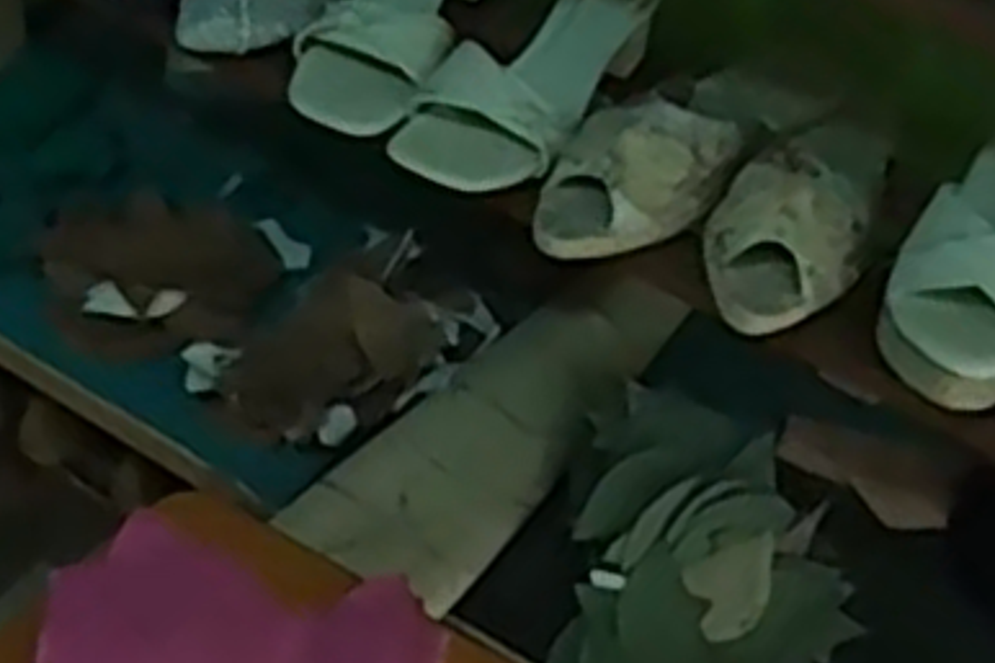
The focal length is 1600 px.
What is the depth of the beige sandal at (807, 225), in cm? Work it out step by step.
Opposite edges: (797, 133), (795, 326)
True size ~ 11.6 cm
Size in the image = sqrt((797 - 795)**2 + (326 - 133)**2) = 193 px
Depth = focal length * true size / size in the image = 1600 * 11.6 / 193 = 96.2 cm
